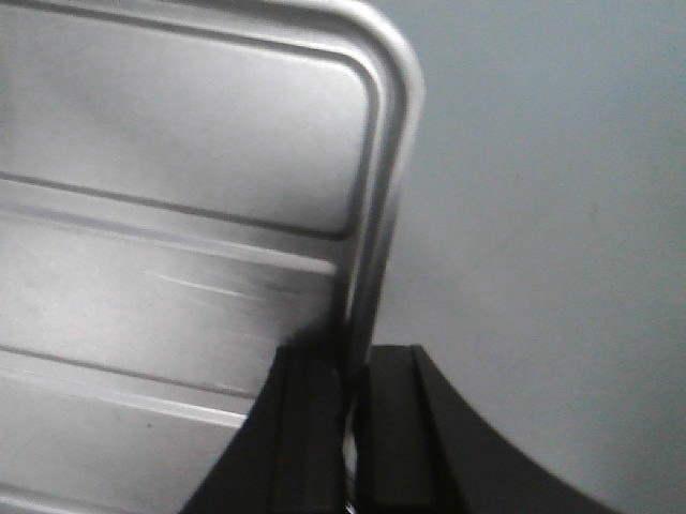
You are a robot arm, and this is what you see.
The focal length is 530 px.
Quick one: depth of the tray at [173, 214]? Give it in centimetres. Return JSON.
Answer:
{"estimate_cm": 11.6}
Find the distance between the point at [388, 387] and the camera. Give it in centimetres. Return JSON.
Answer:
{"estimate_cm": 9.4}
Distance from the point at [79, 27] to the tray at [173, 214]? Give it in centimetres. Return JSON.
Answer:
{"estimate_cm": 4.1}
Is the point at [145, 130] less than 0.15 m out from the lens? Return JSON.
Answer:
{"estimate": true}
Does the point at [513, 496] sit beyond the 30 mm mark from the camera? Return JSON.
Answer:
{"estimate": true}
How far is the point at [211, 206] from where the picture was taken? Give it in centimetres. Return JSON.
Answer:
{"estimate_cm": 11.5}
